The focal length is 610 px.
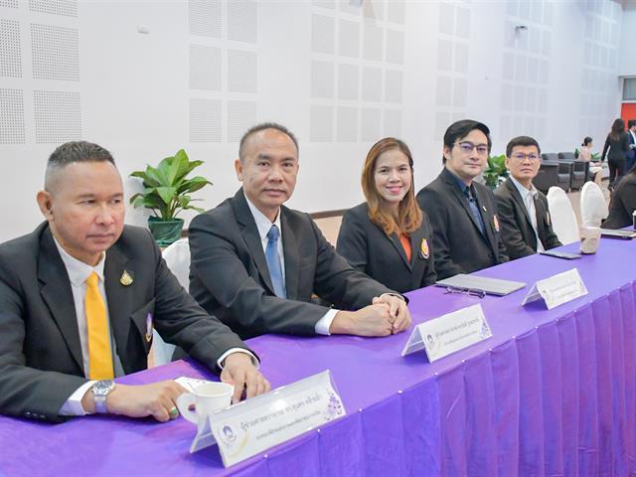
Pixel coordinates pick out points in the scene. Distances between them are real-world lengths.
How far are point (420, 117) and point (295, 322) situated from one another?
30.5 feet

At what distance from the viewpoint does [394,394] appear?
126 centimetres

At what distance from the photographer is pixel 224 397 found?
1055 millimetres

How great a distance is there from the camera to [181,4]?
6801 mm

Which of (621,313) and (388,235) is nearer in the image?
(621,313)

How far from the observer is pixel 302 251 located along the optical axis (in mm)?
2123

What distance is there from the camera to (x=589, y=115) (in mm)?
16453

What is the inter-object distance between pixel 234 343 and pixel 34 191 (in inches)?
204

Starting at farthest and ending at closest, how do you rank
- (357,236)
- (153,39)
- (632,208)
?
(153,39)
(632,208)
(357,236)

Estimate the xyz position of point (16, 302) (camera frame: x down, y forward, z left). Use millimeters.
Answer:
(143, 1353, 672)

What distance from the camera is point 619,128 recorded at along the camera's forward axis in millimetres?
12039

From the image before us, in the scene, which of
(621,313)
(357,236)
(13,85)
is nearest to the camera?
(621,313)

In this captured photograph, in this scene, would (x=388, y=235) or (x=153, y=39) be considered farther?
(x=153, y=39)

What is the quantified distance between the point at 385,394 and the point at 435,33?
10.2 m

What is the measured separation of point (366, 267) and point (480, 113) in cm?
1020

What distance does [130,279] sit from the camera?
1.57 m

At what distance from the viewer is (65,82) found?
5930 millimetres

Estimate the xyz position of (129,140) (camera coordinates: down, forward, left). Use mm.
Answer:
(-1061, 6578, 2042)

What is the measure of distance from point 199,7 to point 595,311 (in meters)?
6.22

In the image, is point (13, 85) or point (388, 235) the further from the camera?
point (13, 85)

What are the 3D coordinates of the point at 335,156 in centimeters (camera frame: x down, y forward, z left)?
(-123, 909, -26)

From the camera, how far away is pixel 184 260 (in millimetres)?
2258

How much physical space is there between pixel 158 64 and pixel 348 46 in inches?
129
